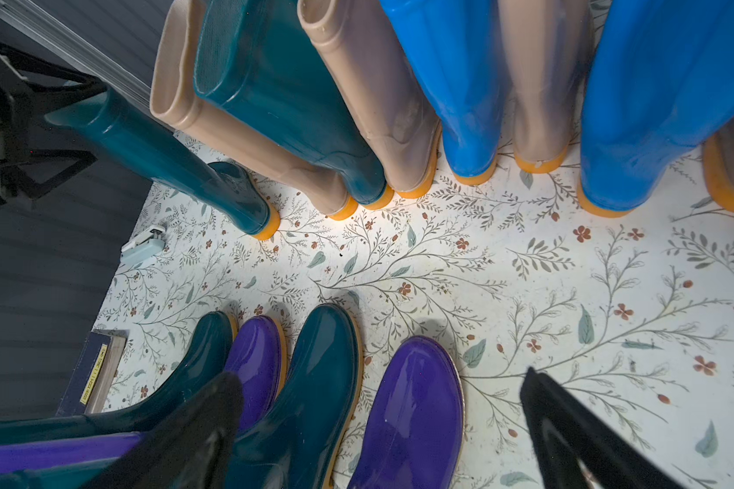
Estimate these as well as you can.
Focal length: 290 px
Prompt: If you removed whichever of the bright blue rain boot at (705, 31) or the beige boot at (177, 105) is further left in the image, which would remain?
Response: the bright blue rain boot

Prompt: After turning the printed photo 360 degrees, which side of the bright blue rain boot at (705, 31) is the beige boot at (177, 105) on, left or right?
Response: left

